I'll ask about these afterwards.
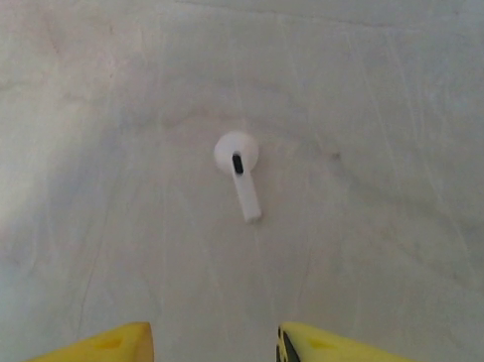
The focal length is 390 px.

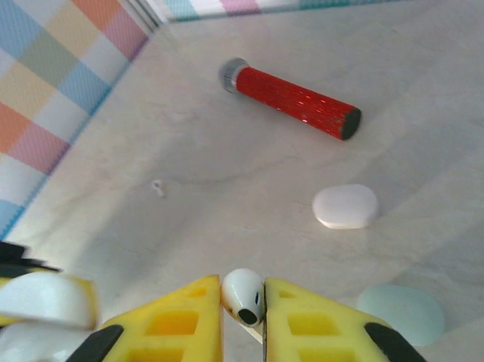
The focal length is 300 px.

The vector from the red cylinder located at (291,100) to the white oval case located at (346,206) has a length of 15.2 centimetres.
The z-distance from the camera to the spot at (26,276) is 11.6 centimetres.
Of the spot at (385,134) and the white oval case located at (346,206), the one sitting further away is the spot at (385,134).
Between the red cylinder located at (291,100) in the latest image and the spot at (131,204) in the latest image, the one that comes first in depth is the red cylinder located at (291,100) in the latest image.
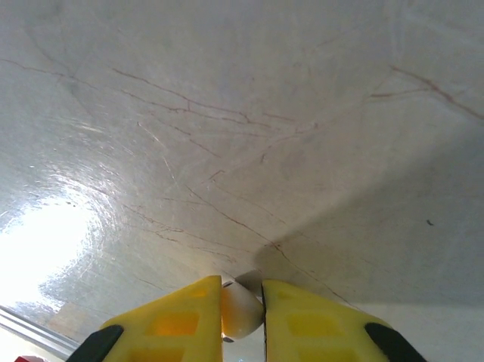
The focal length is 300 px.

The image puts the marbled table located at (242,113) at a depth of 5.9 centimetres.
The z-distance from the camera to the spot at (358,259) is 7.3 centimetres.
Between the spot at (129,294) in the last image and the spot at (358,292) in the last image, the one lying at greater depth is the spot at (129,294) in the last image.
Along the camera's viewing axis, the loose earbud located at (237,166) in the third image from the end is 13.4 centimetres out.
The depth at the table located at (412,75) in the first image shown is 13.0 centimetres.
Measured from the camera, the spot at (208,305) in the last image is 7.2 centimetres away.
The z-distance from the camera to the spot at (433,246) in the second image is 25.6 centimetres.
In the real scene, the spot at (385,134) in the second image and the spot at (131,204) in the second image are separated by 37.1 centimetres, point to point.
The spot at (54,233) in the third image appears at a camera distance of 11.7 centimetres.
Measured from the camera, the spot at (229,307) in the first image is 13.5 centimetres away.
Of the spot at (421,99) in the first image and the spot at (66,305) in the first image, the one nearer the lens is the spot at (421,99) in the first image.
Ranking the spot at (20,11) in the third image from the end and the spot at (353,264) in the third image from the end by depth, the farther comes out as the spot at (20,11) in the third image from the end.
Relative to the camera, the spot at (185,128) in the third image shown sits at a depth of 6.6 centimetres.
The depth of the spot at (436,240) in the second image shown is 25.7 centimetres.
